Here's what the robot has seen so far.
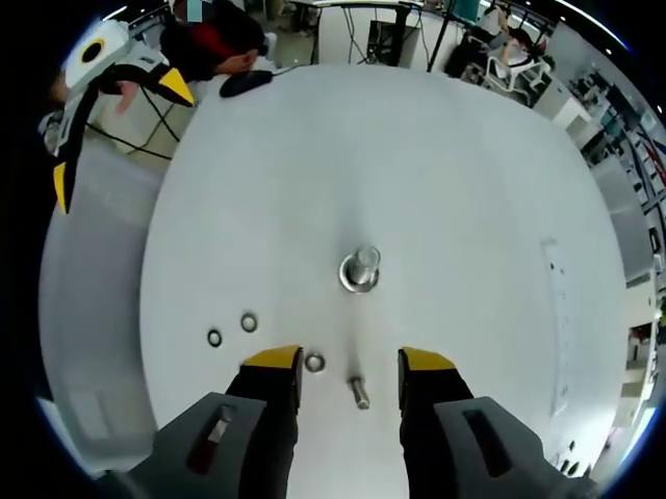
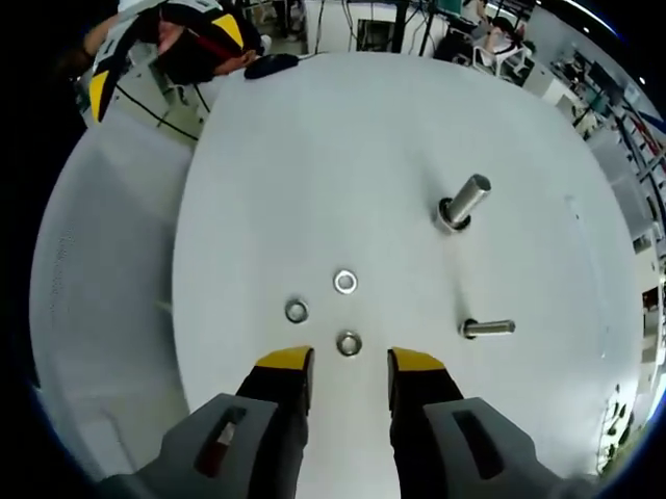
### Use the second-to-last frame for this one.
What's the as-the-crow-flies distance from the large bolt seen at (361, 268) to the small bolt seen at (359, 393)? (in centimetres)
10.0

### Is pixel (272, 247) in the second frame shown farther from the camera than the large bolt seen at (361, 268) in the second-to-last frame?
Yep.

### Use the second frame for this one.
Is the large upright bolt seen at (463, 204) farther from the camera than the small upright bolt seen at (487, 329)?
Yep.

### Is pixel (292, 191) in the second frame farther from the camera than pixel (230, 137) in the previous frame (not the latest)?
Nope.

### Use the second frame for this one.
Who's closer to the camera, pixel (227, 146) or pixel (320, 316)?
pixel (320, 316)

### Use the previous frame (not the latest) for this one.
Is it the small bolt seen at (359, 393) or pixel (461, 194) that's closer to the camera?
small bolt seen at (359, 393)

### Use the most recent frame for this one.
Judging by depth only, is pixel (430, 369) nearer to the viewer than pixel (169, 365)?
Yep.

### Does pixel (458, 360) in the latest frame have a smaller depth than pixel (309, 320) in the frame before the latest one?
Yep.

